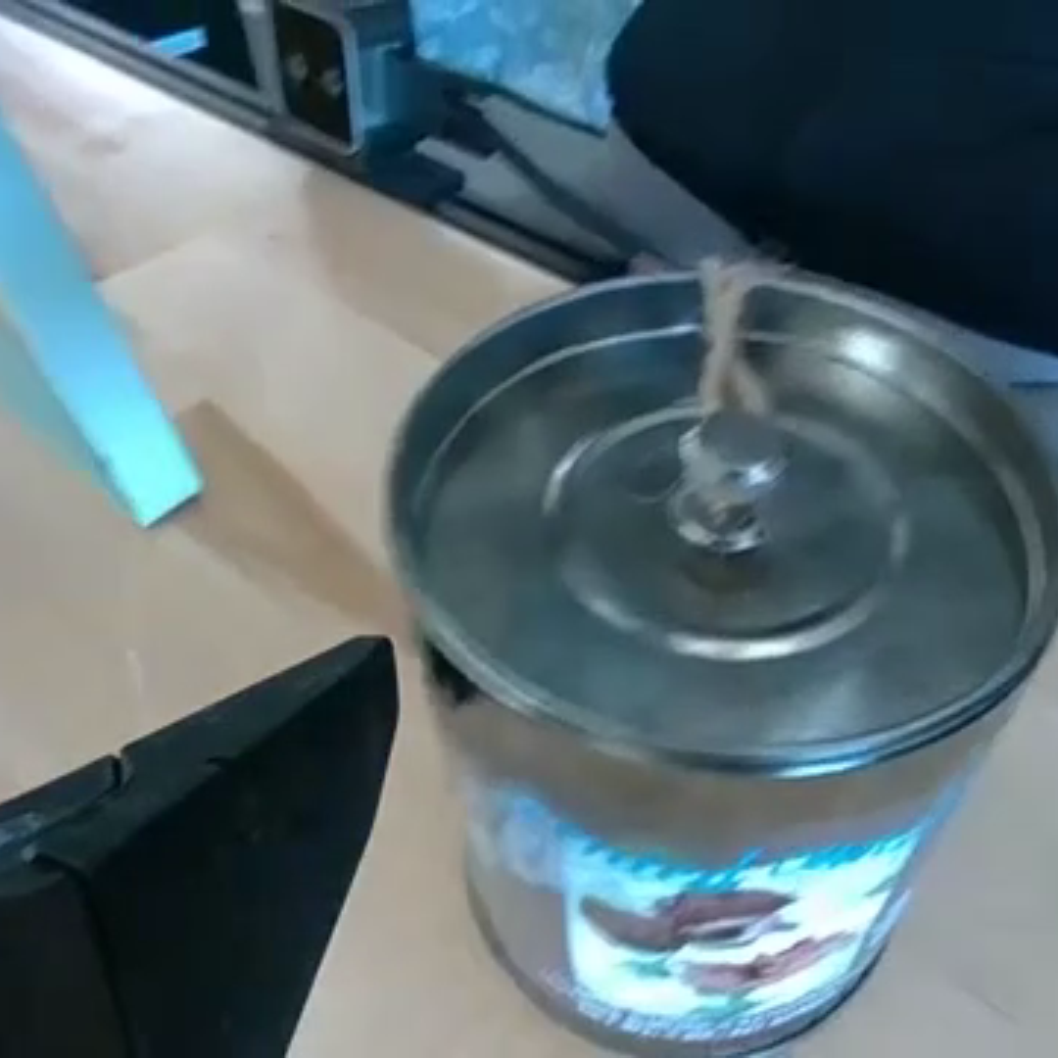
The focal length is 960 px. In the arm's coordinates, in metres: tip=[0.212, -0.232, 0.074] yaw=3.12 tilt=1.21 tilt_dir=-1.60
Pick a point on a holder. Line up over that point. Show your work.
Holder: pixel (727, 677)
Spot straight below the gripper: (749, 703)
Gap right in the image ≈ -0.005 m
Gap up in the image ≈ -0.011 m, ignoring height (the point only appears above the landing spot because of the viewpoint)
Image right, in the arm's axes = (cos(yaw), sin(yaw)) = (cos(3.12), sin(3.12)) = (-1.000, 0.022)
Image up, in the arm's axes = (-sin(yaw), cos(yaw)) = (-0.022, -1.000)
Move = gap right · image right + gap up · image up = -0.005 · (-1.000, 0.022) + (-0.011) · (-0.022, -1.000) = (0.005, 0.011) m
New position = tip + move = (0.212, -0.232) + (0.005, 0.011) = (0.217, -0.221) m
Distance to move = √(0.005² + 0.011²) = 0.012 m
Lined up already (within 0.02 m)? 0.012 < 0.02, so yes
